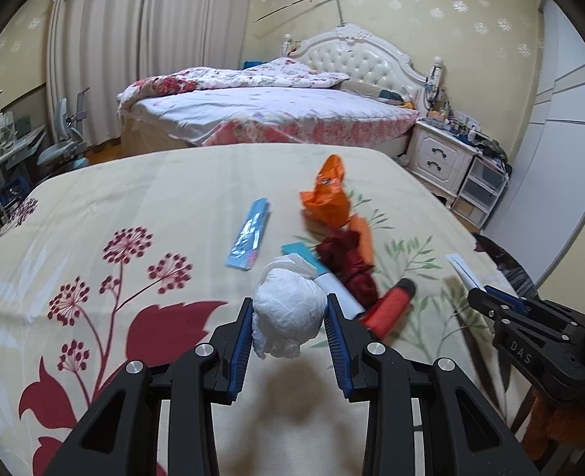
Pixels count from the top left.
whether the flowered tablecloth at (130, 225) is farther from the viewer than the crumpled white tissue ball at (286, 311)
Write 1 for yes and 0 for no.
1

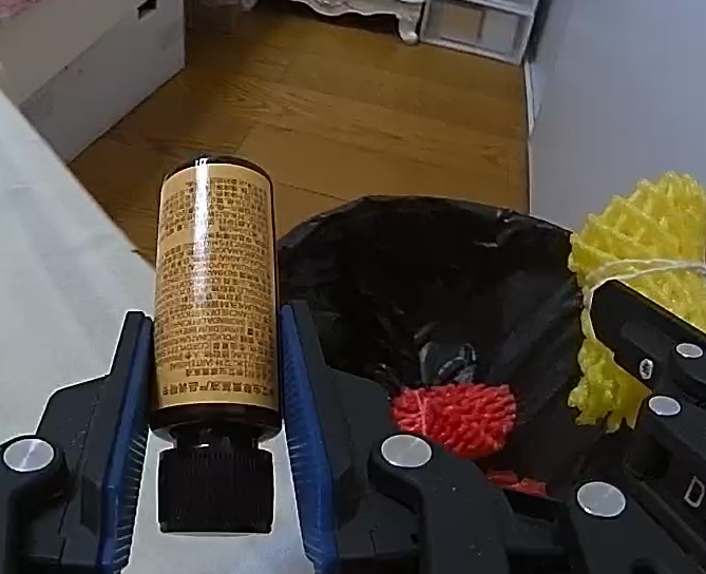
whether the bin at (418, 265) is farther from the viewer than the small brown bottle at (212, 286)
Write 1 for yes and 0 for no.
1

